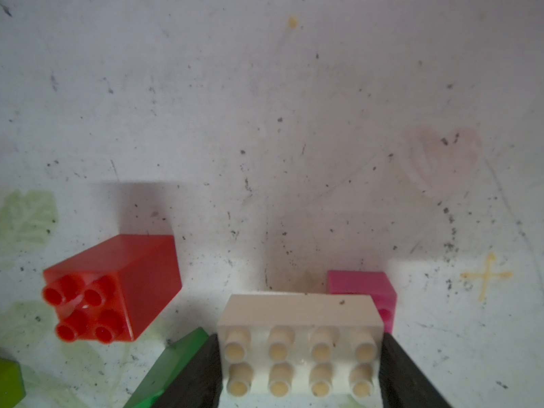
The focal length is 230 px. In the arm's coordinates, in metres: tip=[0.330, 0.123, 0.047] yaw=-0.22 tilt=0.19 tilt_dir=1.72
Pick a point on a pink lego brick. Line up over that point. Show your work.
Pink lego brick: pixel (346, 282)
Where the gripper would land: (302, 343)
Gap right in the image: about 0.021 m
Gap up in the image: about 0.010 m
Image right, in the arm's axes = (cos(yaw), sin(yaw)) = (cos(-0.22), sin(-0.22)) = (0.976, -0.218)
Image up, in the arm's axes = (-sin(yaw), cos(yaw)) = (0.218, 0.976)
Move = gap right * image right + gap up * image up = 0.021 * (0.976, -0.218) + 0.010 * (0.218, 0.976) = (0.023, 0.005) m
New position = tip + move = (0.330, 0.123) + (0.023, 0.005) = (0.353, 0.128) m
Distance to move = sqrt(0.023^2 + 0.005^2) = 0.024 m
Already lined up (within 0.02 m)? 0.024 >= 0.02, so no
